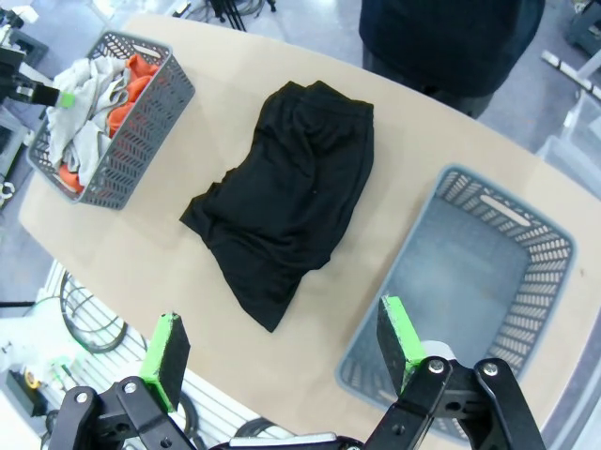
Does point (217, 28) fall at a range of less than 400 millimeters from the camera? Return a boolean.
False
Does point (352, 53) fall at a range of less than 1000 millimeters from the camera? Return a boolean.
False
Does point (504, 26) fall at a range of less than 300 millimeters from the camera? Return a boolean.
False
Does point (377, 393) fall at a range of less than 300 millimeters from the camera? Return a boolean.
False
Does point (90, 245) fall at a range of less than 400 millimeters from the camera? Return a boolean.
False
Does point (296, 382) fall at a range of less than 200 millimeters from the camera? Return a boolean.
False
